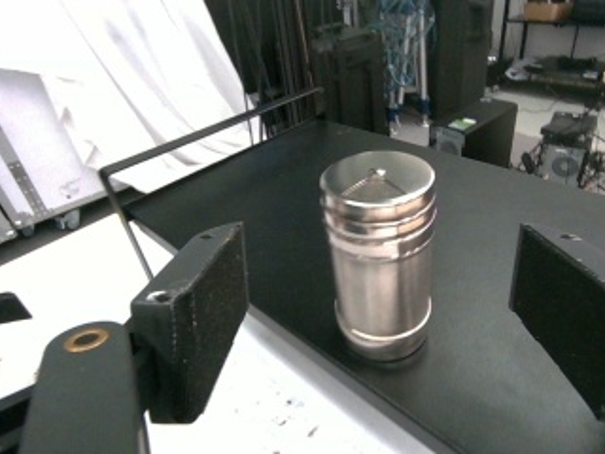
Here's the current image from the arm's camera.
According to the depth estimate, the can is 0.143 m from the camera.
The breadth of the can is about 0.036 m.
